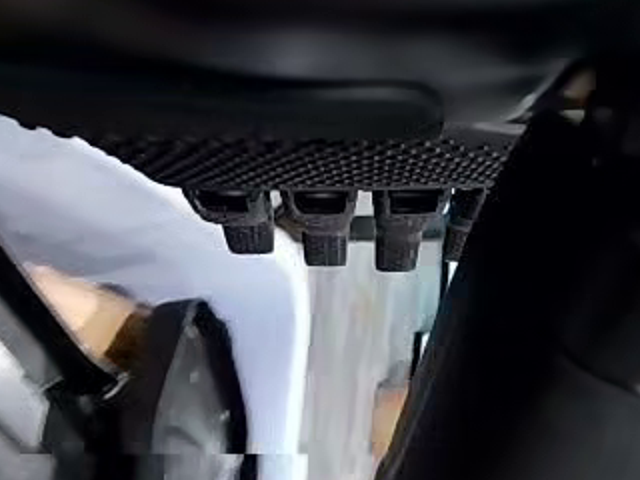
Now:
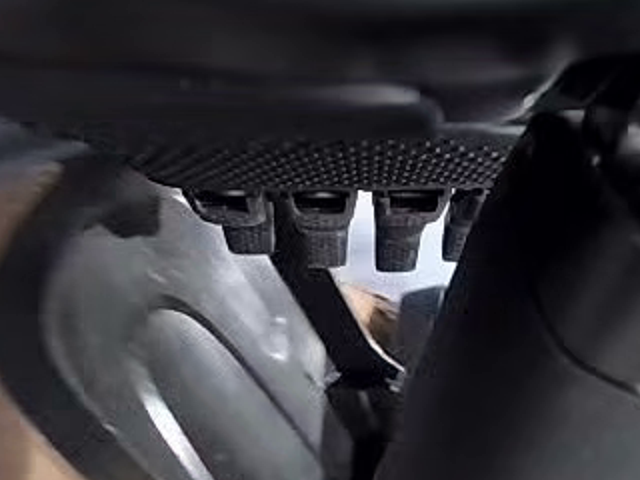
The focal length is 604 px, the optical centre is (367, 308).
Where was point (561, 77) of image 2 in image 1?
on the gripper
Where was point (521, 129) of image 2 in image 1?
on the gripper
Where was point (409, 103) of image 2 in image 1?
on the gripper
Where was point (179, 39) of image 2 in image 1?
on the gripper
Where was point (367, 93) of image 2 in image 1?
on the gripper
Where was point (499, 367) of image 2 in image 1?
on the gripper
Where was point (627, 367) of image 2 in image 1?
on the gripper
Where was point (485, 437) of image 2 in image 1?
on the gripper
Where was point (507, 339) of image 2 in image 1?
on the gripper
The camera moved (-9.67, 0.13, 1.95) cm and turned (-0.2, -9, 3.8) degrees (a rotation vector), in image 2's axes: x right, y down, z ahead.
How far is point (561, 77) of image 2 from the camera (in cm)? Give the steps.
Same point in image 1: it moves with the camera, so can't triangulate
Depth by eye ≈ 5.4 cm
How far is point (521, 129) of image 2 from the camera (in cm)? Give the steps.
Same point in image 1: it moves with the camera, so can't triangulate
Depth by eye ≈ 6.7 cm
